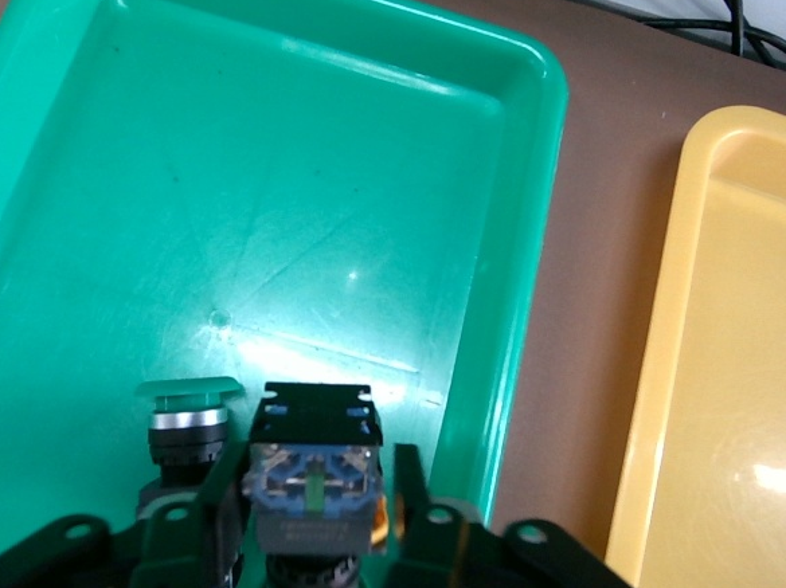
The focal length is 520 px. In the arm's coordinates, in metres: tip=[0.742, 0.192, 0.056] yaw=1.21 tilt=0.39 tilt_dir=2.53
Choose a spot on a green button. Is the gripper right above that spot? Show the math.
Green button: pixel (316, 432)
Where the gripper would land: (325, 474)
Gap right in the picture ≈ -0.004 m
Gap up in the picture ≈ 0.013 m
Picture right, in the arm's axes = (cos(yaw), sin(yaw)) = (cos(1.21), sin(1.21)) = (0.353, 0.936)
Picture up, in the arm's axes = (-sin(yaw), cos(yaw)) = (-0.936, 0.353)
Move = gap right · picture right + gap up · picture up = -0.004 · (0.353, 0.936) + 0.013 · (-0.936, 0.353) = (-0.014, 0.001) m
Goal = tip + move = (0.742, 0.192) + (-0.014, 0.001) = (0.728, 0.193) m
Distance to move = √((-0.014)² + 0.001²) = 0.014 m
Lined up (within 0.02 m)? 0.014 < 0.02, so yes
